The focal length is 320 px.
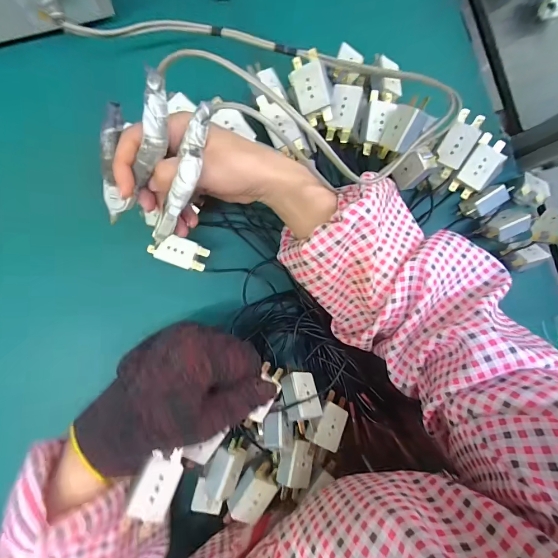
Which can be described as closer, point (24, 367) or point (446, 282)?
point (446, 282)

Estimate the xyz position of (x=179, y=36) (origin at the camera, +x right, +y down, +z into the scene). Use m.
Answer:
(-0.110, -0.269, 0.351)

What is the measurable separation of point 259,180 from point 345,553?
0.24 m

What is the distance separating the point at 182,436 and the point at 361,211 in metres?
0.21

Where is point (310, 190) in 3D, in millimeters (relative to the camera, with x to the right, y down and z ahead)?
(26, -72, 260)

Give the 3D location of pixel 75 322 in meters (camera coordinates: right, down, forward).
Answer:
(-0.650, 0.136, 1.023)

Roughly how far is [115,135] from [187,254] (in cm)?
12.1

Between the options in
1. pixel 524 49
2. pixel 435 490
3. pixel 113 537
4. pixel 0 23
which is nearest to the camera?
pixel 435 490

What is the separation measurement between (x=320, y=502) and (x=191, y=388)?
12.0 cm

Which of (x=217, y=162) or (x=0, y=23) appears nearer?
(x=217, y=162)

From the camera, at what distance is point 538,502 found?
0.512ft

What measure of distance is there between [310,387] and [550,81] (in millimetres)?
585

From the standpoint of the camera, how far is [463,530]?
0.568 feet

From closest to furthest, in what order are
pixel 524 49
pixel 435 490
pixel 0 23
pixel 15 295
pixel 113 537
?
pixel 435 490, pixel 113 537, pixel 0 23, pixel 524 49, pixel 15 295

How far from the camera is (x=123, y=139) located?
0.733ft

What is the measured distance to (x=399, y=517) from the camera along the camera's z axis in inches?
6.83

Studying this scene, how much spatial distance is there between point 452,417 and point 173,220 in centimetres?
24.8

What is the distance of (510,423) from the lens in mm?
190

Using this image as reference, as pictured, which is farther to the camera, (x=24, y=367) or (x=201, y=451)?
(x=24, y=367)

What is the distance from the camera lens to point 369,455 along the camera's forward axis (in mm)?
329

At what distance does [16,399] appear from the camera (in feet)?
3.01

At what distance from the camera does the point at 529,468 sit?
17.0 centimetres

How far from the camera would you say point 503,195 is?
1.115 feet
